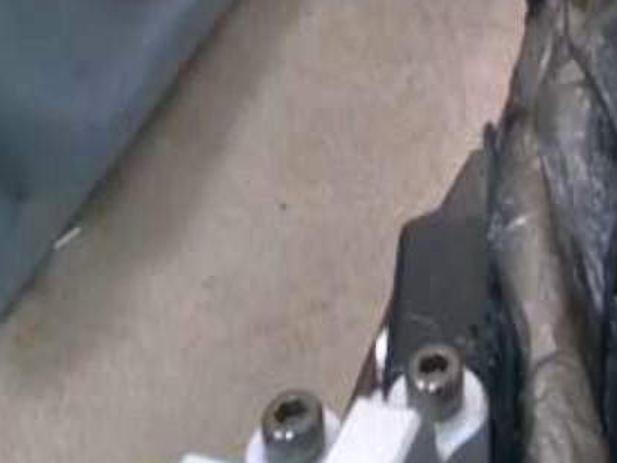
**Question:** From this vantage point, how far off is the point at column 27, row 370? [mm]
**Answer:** Approximately 631 millimeters.

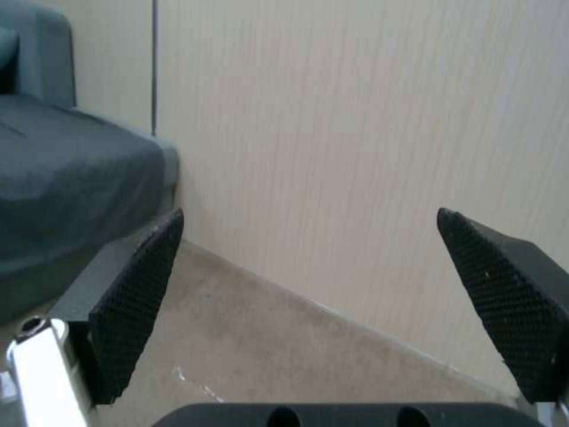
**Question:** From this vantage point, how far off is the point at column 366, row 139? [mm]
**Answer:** Approximately 806 millimeters.

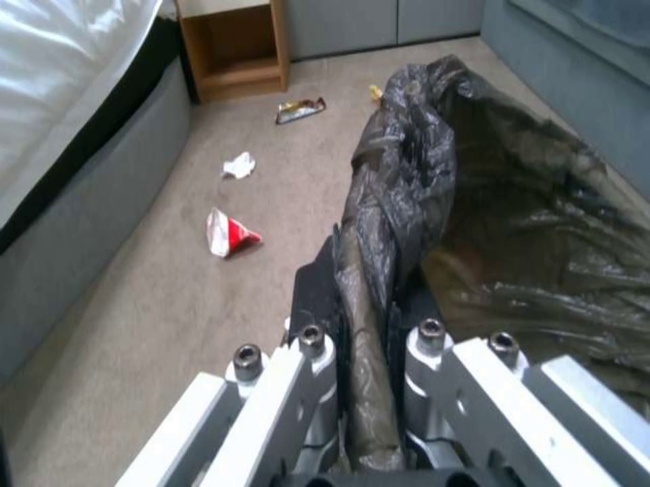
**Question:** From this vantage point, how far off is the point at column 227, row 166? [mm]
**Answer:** Approximately 1108 millimeters.

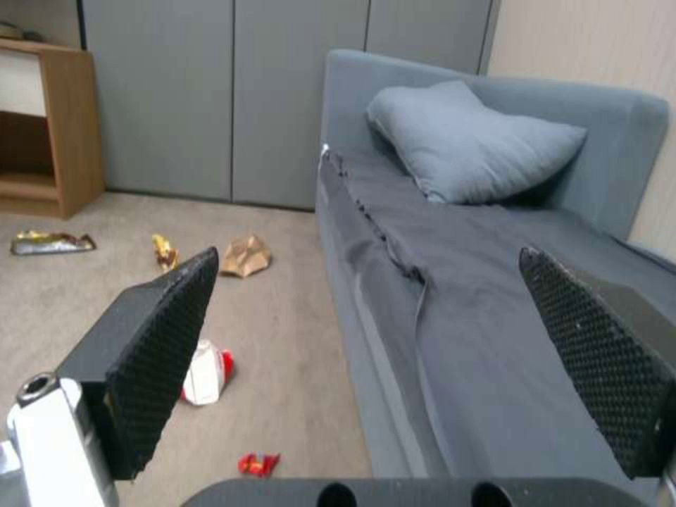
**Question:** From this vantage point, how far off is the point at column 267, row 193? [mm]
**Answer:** Approximately 1683 millimeters.

